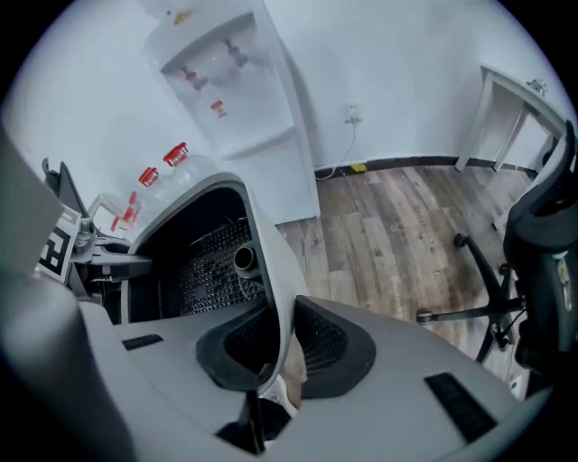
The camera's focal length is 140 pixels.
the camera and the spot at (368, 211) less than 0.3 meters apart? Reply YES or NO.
NO
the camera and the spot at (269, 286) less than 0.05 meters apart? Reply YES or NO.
NO
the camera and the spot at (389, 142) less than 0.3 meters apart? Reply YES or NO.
NO
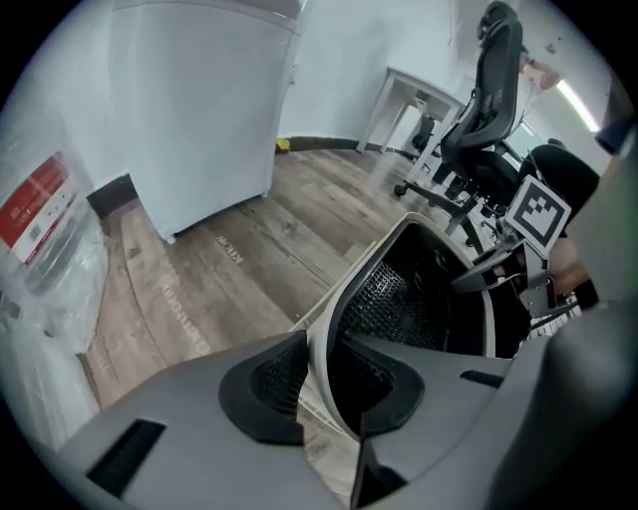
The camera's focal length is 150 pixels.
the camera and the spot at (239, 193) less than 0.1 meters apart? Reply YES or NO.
NO
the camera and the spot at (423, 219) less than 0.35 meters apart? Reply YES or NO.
YES
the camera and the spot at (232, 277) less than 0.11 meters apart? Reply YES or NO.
NO
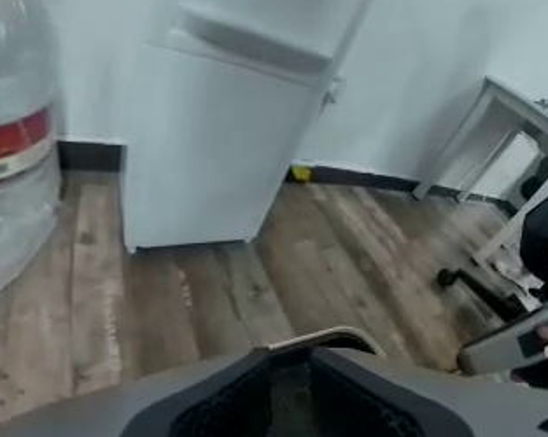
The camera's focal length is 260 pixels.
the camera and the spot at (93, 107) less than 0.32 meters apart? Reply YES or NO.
NO
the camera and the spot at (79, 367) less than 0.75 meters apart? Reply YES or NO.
YES
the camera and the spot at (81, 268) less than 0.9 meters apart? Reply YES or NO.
YES
